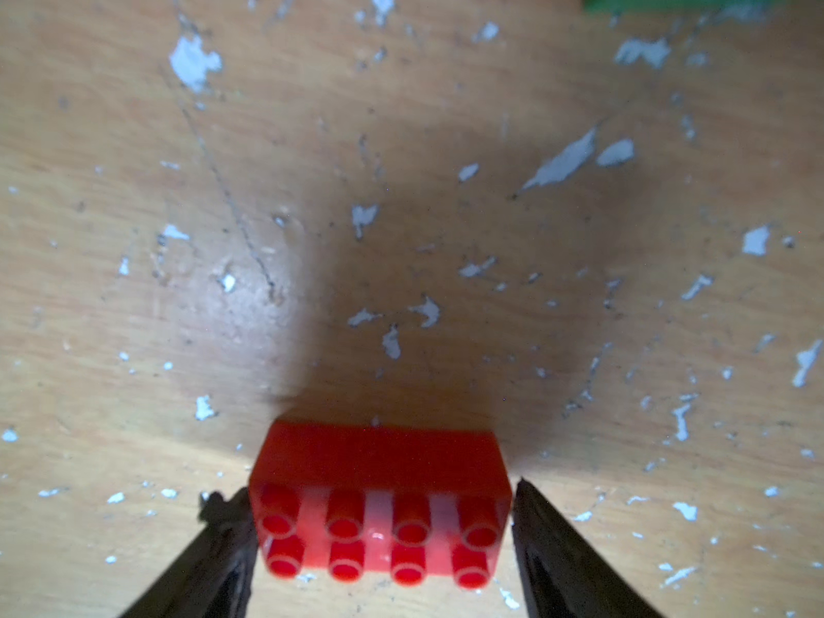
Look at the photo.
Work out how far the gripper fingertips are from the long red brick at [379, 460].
Measured from the fingertips, the long red brick at [379, 460] is 0.015 metres away.

